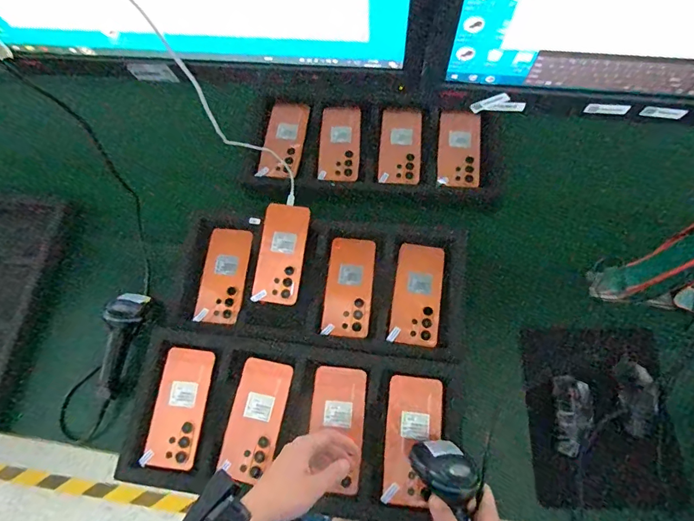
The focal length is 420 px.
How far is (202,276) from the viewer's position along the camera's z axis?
761 mm

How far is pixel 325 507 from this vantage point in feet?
1.891

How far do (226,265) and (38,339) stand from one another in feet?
1.171

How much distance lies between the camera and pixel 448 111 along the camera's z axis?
0.846 metres

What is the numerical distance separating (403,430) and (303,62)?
0.515 meters

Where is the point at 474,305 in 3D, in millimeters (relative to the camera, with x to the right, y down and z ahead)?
(221, 78, 745)

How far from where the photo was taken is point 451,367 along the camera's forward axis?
2.234 feet

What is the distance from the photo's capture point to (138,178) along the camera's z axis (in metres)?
0.752

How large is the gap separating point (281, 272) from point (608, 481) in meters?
0.593

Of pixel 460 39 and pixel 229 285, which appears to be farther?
pixel 229 285

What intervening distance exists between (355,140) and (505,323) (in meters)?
0.445

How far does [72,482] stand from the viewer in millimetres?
1385

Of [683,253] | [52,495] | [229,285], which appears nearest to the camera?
[683,253]

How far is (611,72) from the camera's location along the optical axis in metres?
0.302

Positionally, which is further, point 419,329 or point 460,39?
point 419,329

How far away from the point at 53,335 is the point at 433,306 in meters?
0.671

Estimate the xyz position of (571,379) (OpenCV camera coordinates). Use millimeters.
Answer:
(355, 189, 679)

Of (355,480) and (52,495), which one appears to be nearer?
(355,480)

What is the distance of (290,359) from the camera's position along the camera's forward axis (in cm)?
68.2

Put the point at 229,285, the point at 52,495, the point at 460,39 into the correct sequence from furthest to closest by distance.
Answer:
the point at 52,495, the point at 229,285, the point at 460,39

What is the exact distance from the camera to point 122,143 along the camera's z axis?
0.702 metres

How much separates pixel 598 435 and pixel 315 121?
2.419ft

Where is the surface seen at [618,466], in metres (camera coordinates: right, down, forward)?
(0.400, 0.304, 0.635)
